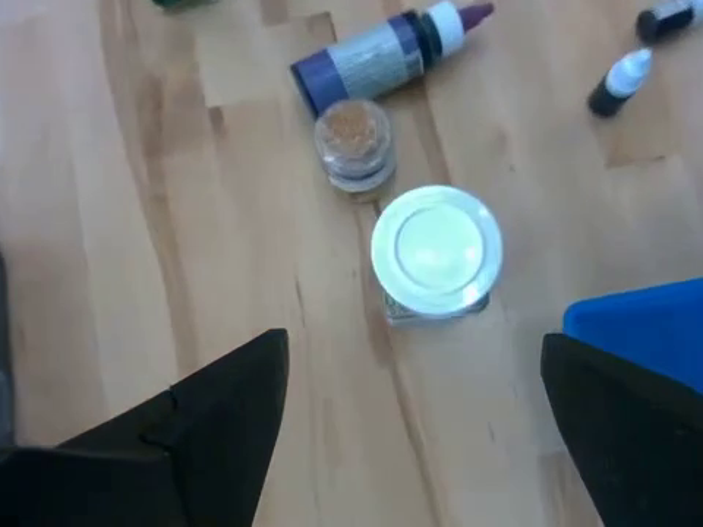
[request] Is the small spice jar seen at <352, 139> further back in the scene than the purple bottle seen at <384, 60>? (yes/no)
[reply] No
[request] Estimate how far the purple bottle seen at <384, 60> lies from the small spice jar seen at <352, 139> in the physical scene. Use a full sentence.
[reply] A straight line from the small spice jar seen at <352, 139> to the purple bottle seen at <384, 60> would be 6.4 cm long.
[request] Is pixel <535, 267> less than 50 cm from the camera? (yes/no)
[reply] Yes
[request] Depth check: which is nearer the camera, pixel <593, 113> or pixel <595, 489>? Use a full sentence.
[reply] Of the two, pixel <593, 113> and pixel <595, 489>, the one nearest the camera is pixel <595, 489>.
[request] does the camera sit more than 20 cm from pixel <211, 466>
(yes/no)
[reply] No
[request] Which is further into the scene, pixel <138, 371> or pixel <336, 166>? Use a full sentence.
[reply] Between pixel <138, 371> and pixel <336, 166>, the object deeper in the scene is pixel <138, 371>.
[request] More than 39 cm between the camera and pixel <448, 196>? (yes/no)
[reply] No
